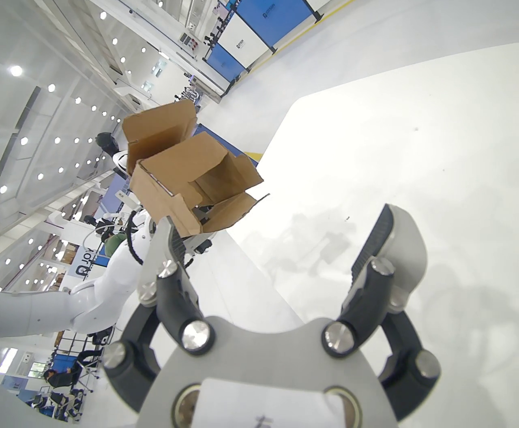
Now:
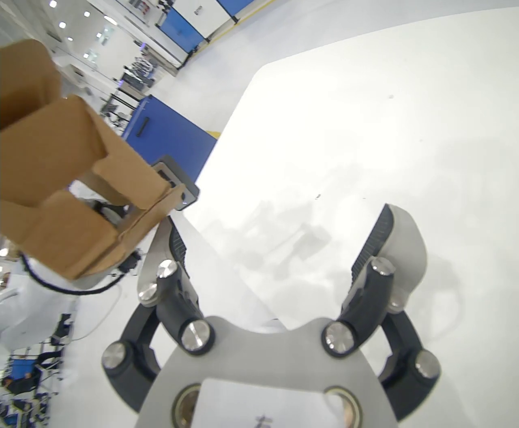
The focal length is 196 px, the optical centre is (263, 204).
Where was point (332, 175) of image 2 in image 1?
[358, 193]
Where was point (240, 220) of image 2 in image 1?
[275, 231]
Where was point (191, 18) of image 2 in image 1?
[233, 51]
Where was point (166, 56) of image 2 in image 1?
[211, 86]
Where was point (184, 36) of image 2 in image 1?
[227, 67]
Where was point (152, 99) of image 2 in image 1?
[200, 126]
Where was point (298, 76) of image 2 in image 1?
[330, 106]
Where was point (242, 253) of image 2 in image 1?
[276, 259]
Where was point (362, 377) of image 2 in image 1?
on the gripper
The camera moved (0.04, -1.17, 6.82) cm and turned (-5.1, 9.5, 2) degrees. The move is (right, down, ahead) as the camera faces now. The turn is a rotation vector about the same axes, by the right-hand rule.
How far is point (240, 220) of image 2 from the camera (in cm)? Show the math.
Match in image 1: (275, 231)
Lens distortion: small
Without the rotation = (275, 231) rotated by (5.1, -9.5, -2) degrees = (243, 214)
Shift in y = 214 − 220 = -6 px, too small to triangulate
Depth by eye ≈ 44.7 cm
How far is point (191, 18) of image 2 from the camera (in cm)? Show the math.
Match in image 1: (233, 51)
Lens distortion: too large to triangulate
Depth by eye ≈ 406.1 cm
